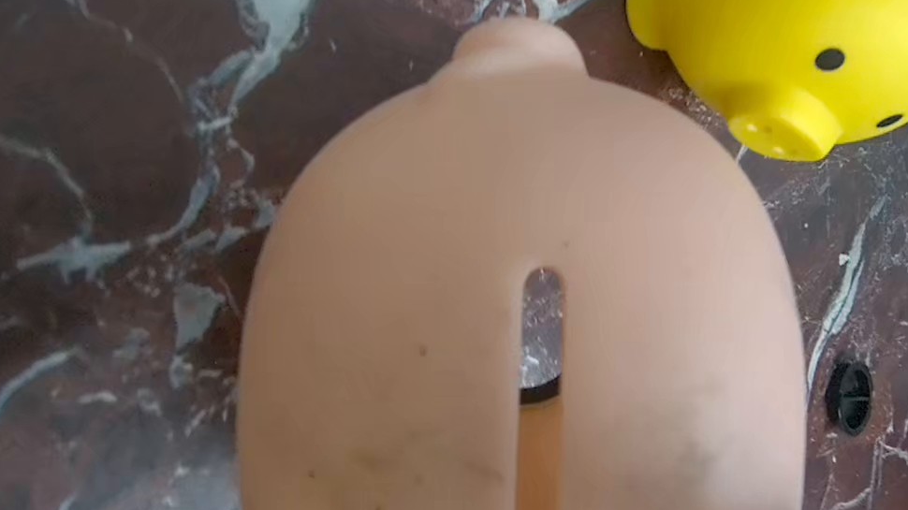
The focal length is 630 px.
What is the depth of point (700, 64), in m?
0.21
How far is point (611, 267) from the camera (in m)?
0.08
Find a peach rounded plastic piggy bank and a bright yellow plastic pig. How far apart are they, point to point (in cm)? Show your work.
Peach rounded plastic piggy bank: pixel (665, 481), depth ≈ 7.7 cm
Bright yellow plastic pig: pixel (820, 1), depth ≈ 17.0 cm
Gap across the image ≈ 10.6 cm
Depth gap = 17.0 - 7.7 = 9.3 cm
Straight-line distance = √(gap across the image² + depth gap²) = √(10.6² + 9.3²) = 14.1 cm
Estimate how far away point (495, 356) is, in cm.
7.4
